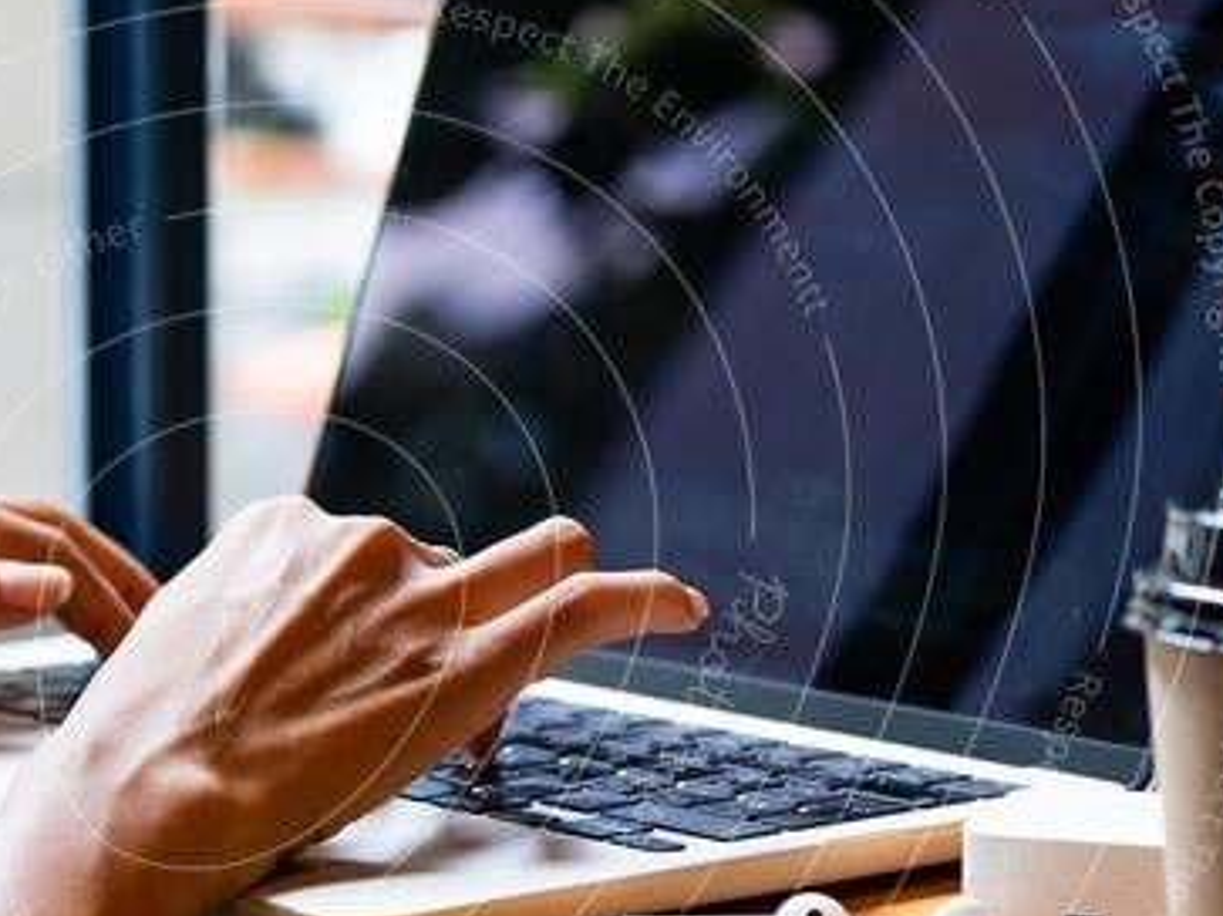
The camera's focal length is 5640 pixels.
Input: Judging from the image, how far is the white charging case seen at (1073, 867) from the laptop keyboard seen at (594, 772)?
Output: 16.0 cm
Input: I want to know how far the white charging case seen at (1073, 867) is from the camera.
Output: 108.4 cm
